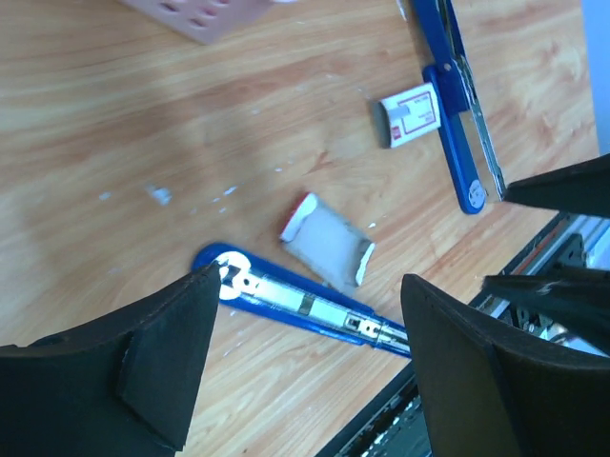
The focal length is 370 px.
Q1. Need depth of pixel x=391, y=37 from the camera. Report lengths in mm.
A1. approx. 308 millimeters

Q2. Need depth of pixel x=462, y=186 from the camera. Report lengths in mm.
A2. approx. 362 millimeters

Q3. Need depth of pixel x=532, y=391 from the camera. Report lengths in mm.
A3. approx. 60 millimeters

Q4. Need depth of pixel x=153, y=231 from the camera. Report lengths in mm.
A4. approx. 210 millimeters

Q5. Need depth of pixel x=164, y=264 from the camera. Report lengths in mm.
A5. approx. 215 millimeters

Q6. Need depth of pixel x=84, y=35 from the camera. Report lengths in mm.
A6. approx. 186 millimeters

